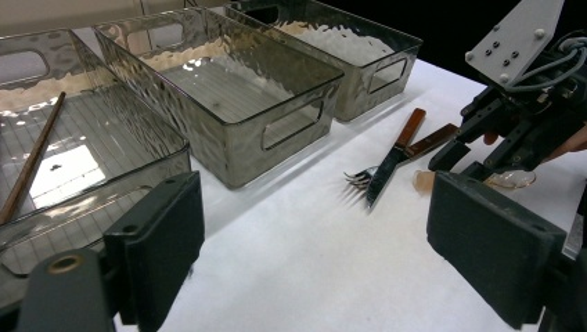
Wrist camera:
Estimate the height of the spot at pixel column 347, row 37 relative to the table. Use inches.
1.6

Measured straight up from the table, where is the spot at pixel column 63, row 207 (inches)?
2.9

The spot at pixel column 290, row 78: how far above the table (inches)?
1.5

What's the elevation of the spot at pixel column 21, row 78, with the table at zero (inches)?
1.2

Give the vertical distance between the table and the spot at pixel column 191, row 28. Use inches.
2.0

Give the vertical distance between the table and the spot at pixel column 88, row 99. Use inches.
0.0

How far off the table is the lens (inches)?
8.4

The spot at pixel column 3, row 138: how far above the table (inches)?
0.0

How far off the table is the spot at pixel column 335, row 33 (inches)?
1.6

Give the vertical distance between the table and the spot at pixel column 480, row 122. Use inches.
2.6

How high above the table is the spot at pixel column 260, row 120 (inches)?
2.8

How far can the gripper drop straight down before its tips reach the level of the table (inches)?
5.2

